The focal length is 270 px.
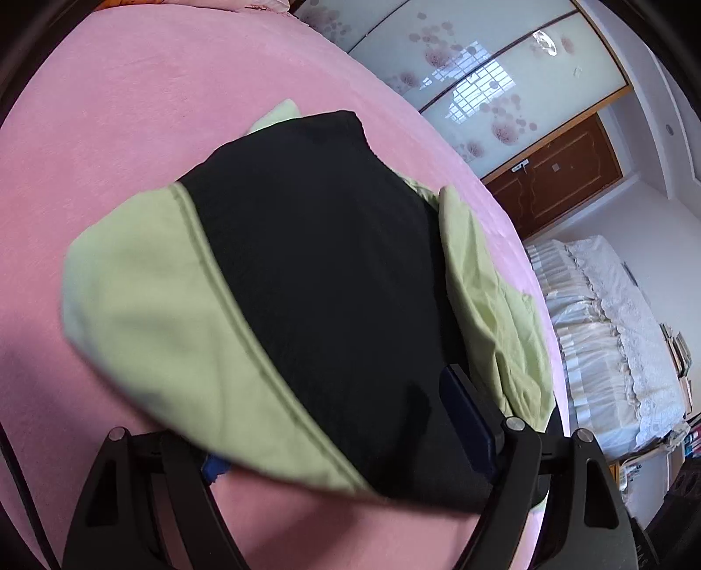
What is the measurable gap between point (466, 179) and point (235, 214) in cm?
98.2

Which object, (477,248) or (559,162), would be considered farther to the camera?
(559,162)

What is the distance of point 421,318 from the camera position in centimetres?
17.0

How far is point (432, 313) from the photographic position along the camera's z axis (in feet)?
0.595

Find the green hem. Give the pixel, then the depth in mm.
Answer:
[272, 386], 90 mm

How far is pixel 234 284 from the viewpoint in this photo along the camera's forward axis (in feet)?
0.320

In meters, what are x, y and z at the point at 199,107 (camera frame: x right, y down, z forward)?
(-0.111, -0.140, 0.140)

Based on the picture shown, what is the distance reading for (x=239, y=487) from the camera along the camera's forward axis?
0.239ft

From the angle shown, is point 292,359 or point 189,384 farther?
point 292,359

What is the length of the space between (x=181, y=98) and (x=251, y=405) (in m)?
0.213

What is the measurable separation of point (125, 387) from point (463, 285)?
0.720 ft

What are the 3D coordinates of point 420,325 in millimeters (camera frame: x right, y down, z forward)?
(45, 18, 165)

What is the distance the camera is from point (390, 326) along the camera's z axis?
14.6cm

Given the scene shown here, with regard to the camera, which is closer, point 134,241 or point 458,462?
point 134,241

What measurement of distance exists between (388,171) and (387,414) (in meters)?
0.229

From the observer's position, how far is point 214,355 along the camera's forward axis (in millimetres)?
80

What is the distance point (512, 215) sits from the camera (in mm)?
2520

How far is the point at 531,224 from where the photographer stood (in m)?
2.494
